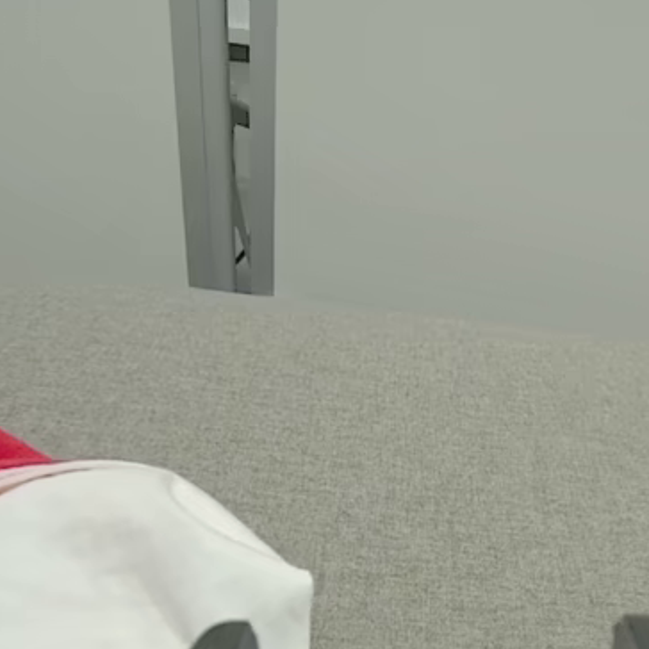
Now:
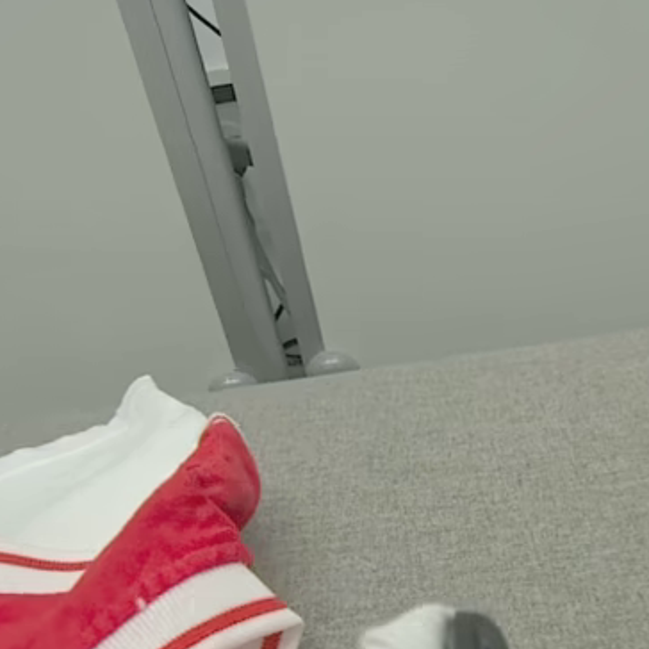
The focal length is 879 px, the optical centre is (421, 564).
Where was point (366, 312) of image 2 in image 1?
[317, 276]
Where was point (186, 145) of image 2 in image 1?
[194, 92]
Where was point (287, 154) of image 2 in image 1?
[281, 119]
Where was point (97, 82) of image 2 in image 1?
[129, 8]
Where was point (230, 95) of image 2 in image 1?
[245, 55]
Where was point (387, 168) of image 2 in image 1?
[365, 155]
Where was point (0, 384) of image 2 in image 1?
out of view
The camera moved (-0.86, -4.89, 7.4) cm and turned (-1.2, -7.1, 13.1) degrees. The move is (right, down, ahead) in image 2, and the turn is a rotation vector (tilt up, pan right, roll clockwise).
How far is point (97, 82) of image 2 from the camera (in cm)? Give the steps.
Match in image 1: (129, 8)
Lens distortion: too large to triangulate
Depth by eye ~ 52.2 cm
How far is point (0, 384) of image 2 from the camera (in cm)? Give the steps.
Match in image 1: out of view, so can't triangulate
Depth by eye ~ 62.8 cm
